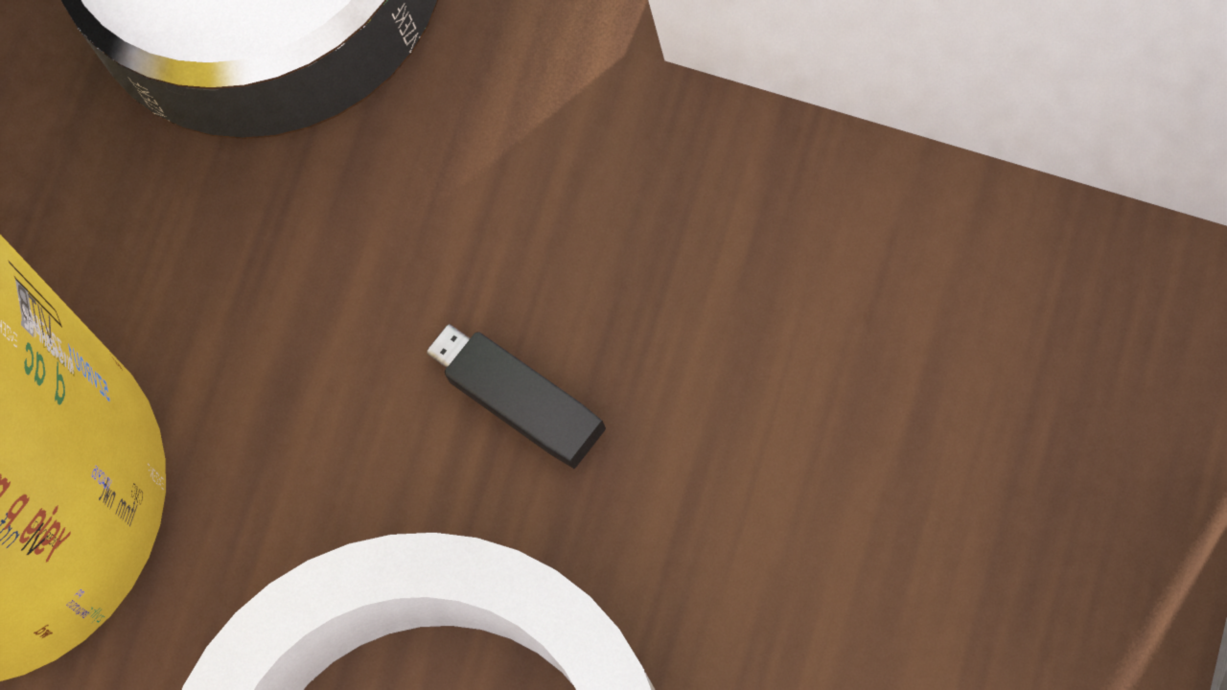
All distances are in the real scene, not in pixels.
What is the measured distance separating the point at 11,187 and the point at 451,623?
0.150 meters

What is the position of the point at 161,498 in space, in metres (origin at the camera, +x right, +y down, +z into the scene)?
(-0.097, 0.033, 0.562)

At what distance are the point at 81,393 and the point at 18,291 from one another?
0.034m

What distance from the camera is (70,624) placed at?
0.545 meters

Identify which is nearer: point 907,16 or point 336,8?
point 907,16

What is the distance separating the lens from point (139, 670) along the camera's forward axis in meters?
0.558

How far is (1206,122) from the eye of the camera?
1.692 ft

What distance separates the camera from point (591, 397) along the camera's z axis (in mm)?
565

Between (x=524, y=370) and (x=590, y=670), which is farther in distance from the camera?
(x=524, y=370)

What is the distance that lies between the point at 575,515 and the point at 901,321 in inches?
3.18

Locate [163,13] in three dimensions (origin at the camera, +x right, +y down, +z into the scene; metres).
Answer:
(-0.098, -0.072, 0.571)

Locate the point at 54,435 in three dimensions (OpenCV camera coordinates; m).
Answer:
(-0.106, 0.017, 0.500)

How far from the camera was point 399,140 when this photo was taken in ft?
1.942

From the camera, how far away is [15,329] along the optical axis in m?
0.480

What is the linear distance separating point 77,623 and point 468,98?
146 millimetres

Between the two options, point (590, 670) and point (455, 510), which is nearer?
point (590, 670)

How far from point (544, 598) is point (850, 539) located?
67 mm

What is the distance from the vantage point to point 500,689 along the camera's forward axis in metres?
0.545

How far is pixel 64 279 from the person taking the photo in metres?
0.592

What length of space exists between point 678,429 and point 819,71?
0.083 meters

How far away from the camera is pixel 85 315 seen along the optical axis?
588mm
